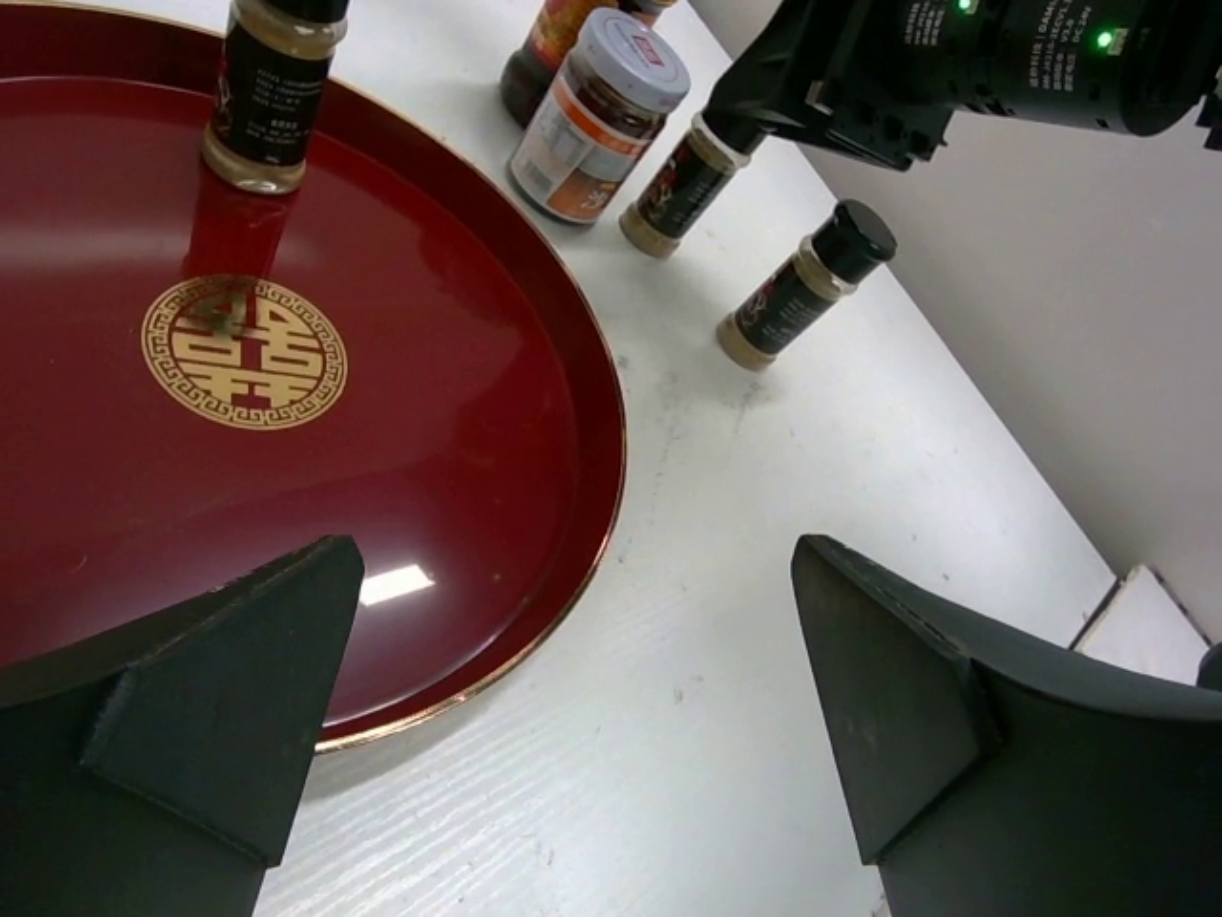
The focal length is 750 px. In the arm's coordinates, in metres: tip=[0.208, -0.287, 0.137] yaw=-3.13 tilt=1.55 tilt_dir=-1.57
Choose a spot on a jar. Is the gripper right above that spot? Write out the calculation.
Jar: at (617, 86)
Going straight down, the gripper lands at: (396, 710)
Offset right in the image ≈ 0.033 m
Offset up in the image ≈ 0.285 m
Image right, in the arm's axes = (cos(yaw), sin(yaw)) = (cos(-3.13), sin(-3.13)) = (-1.000, -0.012)
Image up, in the arm's axes = (-sin(yaw), cos(yaw)) = (0.012, -1.000)
Move = offset right × image right + offset up × image up = 0.033 × (-1.000, -0.012) + 0.285 × (0.012, -1.000) = (-0.030, -0.285) m
Goal = tip + move = (0.208, -0.287) + (-0.030, -0.285) = (0.178, -0.572) m
Length of the move = √((-0.030)² + (-0.285)²) = 0.287 m
Lined up (within 0.02 m)? 0.287 ≥ 0.02, so no
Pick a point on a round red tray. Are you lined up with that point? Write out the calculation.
Round red tray: at (405, 392)
Going straight down, the gripper lands at: (396, 710)
Offset right in the image ≈ -0.015 m
Offset up in the image ≈ 0.130 m
Image right, in the arm's axes = (cos(yaw), sin(yaw)) = (cos(-3.13), sin(-3.13)) = (-1.000, -0.012)
Image up, in the arm's axes = (-sin(yaw), cos(yaw)) = (0.012, -1.000)
Move = offset right × image right + offset up × image up = -0.015 × (-1.000, -0.012) + 0.130 × (0.012, -1.000) = (0.017, -0.130) m
Goal = tip + move = (0.208, -0.287) + (0.017, -0.130) = (0.225, -0.417) m
Length of the move = √(0.017² + (-0.130)²) = 0.131 m
Lined up (within 0.02 m)? 0.131 ≥ 0.02, so no
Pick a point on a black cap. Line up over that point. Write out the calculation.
Black cap: at (854, 239)
Going straight down, the gripper lands at: (396, 710)
Offset right in the image ≈ 0.167 m
Offset up in the image ≈ 0.245 m
Image right, in the arm's axes = (cos(yaw), sin(yaw)) = (cos(-3.13), sin(-3.13)) = (-1.000, -0.012)
Image up, in the arm's axes = (-sin(yaw), cos(yaw)) = (0.012, -1.000)
Move = offset right × image right + offset up × image up = 0.167 × (-1.000, -0.012) + 0.245 × (0.012, -1.000) = (-0.164, -0.247) m
Goal = tip + move = (0.208, -0.287) + (-0.164, -0.247) = (0.044, -0.534) m
Length of the move = √((-0.164)² + (-0.247)²) = 0.296 m
Lined up already (within 0.02 m)? 0.296 ≥ 0.02, so no
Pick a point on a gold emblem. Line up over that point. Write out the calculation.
Gold emblem: at (239, 348)
Going straight down, the gripper lands at: (396, 710)
Offset right in the image ≈ -0.078 m
Offset up in the image ≈ 0.122 m
Image right, in the arm's axes = (cos(yaw), sin(yaw)) = (cos(-3.13), sin(-3.13)) = (-1.000, -0.012)
Image up, in the arm's axes = (-sin(yaw), cos(yaw)) = (0.012, -1.000)
Move = offset right × image right + offset up × image up = -0.078 × (-1.000, -0.012) + 0.122 × (0.012, -1.000) = (0.079, -0.121) m
Goal = tip + move = (0.208, -0.287) + (0.079, -0.121) = (0.287, -0.408) m
Length of the move = √(0.079² + (-0.121)²) = 0.145 m
Lined up already (within 0.02 m)? 0.145 ≥ 0.02, so no
